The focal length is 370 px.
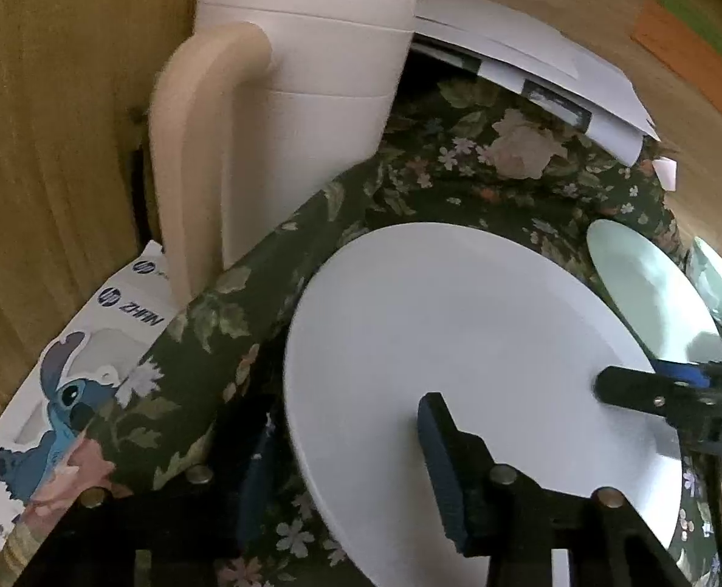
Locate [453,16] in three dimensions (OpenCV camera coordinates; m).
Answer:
(0.059, -0.175, 0.182)

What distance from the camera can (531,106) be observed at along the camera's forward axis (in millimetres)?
212

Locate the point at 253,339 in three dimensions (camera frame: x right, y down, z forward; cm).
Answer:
(-2.9, 1.2, 9.8)

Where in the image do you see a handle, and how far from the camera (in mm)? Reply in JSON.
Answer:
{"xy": [192, 140], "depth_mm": 74}

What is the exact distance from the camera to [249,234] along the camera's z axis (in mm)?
141

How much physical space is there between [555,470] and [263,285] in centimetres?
13.5

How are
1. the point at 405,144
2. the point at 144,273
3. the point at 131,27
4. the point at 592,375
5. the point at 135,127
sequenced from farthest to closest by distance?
the point at 405,144 → the point at 592,375 → the point at 144,273 → the point at 135,127 → the point at 131,27

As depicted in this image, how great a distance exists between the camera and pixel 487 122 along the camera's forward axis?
227mm

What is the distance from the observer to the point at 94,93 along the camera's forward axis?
8.2 centimetres

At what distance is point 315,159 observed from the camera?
122mm

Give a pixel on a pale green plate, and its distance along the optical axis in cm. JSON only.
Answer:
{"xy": [649, 294], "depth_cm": 25.8}

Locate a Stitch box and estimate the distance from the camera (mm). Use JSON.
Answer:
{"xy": [67, 391], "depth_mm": 93}

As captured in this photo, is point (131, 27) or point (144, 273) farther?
point (144, 273)

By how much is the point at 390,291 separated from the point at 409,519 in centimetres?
9.2

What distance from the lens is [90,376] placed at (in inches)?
3.95

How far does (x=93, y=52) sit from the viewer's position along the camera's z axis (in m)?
0.072

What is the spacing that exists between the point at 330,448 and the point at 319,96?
0.106m

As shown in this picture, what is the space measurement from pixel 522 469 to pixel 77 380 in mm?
169

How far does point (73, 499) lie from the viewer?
0.058m

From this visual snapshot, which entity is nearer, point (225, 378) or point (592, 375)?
point (225, 378)

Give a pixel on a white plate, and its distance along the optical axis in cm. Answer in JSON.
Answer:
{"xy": [462, 342], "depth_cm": 16.1}
